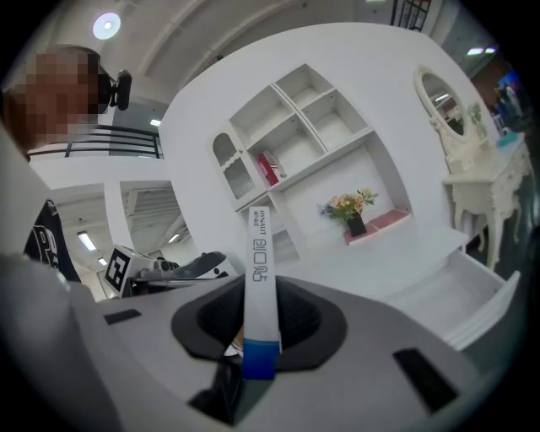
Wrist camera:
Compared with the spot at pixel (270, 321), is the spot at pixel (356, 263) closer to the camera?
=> no
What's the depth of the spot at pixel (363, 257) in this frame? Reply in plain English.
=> It's about 482 millimetres away.
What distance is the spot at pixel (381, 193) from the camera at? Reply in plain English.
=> Around 677 millimetres.
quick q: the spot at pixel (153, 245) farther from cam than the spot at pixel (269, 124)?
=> yes
